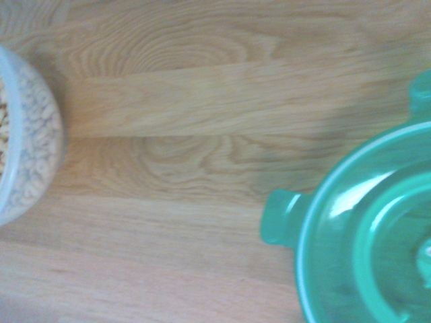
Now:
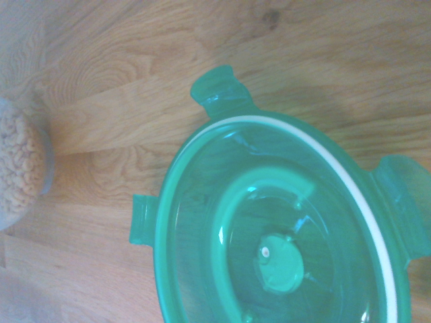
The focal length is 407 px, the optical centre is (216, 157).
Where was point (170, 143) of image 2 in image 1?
[296, 137]
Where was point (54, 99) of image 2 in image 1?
[78, 68]
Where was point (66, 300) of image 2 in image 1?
[69, 311]
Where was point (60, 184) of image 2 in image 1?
[76, 170]
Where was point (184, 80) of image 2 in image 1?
[330, 71]
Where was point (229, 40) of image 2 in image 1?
[409, 37]
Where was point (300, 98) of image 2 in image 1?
out of view
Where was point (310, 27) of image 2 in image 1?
out of view
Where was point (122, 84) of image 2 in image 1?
[216, 64]
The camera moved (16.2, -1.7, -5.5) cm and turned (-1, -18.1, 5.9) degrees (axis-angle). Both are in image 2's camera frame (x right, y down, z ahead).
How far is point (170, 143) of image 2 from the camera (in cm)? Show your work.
Same point in image 1: (296, 137)
Lens distortion: small
Without the rotation = (296, 137) rotated by (1, 18.1, -5.9) degrees = (440, 111)
Parallax in x = 440 - 170 = 270 px
Pixels from centre = 440 - 216 = 224 px
Depth = (focal length * move right - pixels from centre * move ahead) / parallax = (407 * 16.2 - 224 * (-5.5)) / 270 = (6593.4 - (-1232)) / 270 = 7825.4 / 270 = 29.0 cm
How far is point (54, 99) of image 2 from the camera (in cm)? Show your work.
Same point in image 1: (78, 68)
Lens distortion: small
Without the rotation = (78, 68) rotated by (1, 18.1, -5.9) degrees = (203, 73)
Parallax in x = 203 - 54 = 149 px
Pixels from centre = 203 - 216 = -13 px
Depth = (focal length * move right - pixels from centre * move ahead) / parallax = (407 * 16.2 - (-13) * (-5.5)) / 149 = (6593.4 - 71.5) / 149 = 6521.9 / 149 = 43.8 cm
